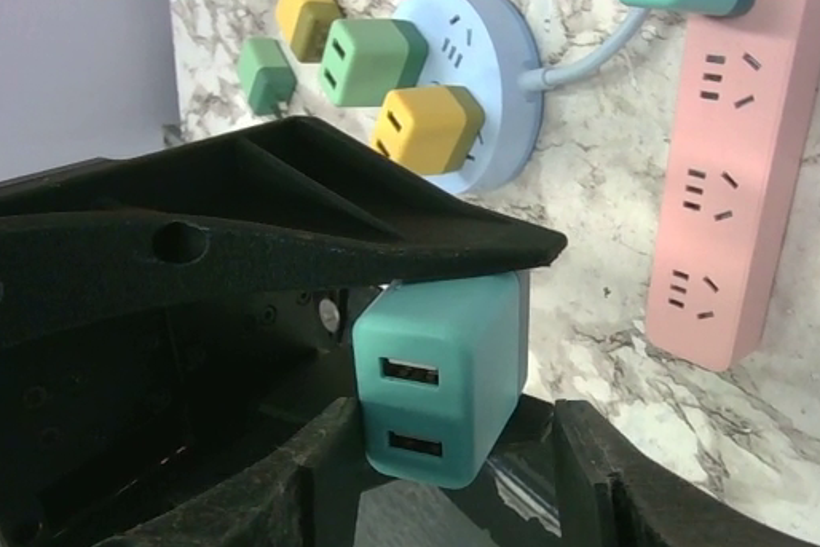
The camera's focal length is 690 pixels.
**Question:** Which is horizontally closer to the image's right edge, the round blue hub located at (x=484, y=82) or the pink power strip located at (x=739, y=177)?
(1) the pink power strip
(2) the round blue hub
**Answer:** (1) the pink power strip

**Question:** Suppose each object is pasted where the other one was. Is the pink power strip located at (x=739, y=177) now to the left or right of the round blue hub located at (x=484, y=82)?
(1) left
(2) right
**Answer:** (1) left

